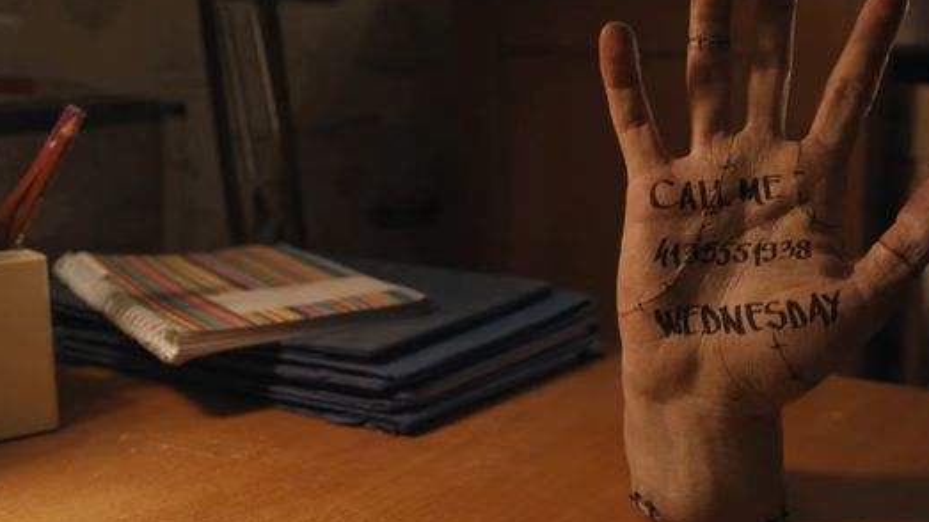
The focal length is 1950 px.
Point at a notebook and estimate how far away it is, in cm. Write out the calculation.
Location: (228, 295)
Opposite edges: (57, 277), (427, 299)
Size in the image = √((427 − 57)² + (299 − 277)²) = 371 px
Real size ≈ 20.8 cm
Depth = focal length × real size ÷ size in the image = 1950 × 20.8 ÷ 371 = 109.3 cm
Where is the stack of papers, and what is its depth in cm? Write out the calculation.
Location: (377, 352)
Opposite edges: (57, 357), (595, 341)
Size in the image = √((595 − 57)² + (357 − 341)²) = 538 px
Real size ≈ 29.5 cm
Depth = focal length × real size ÷ size in the image = 1950 × 29.5 ÷ 538 = 106.9 cm
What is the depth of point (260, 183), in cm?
131.0
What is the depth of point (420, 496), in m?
0.940
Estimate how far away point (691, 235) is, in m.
0.894
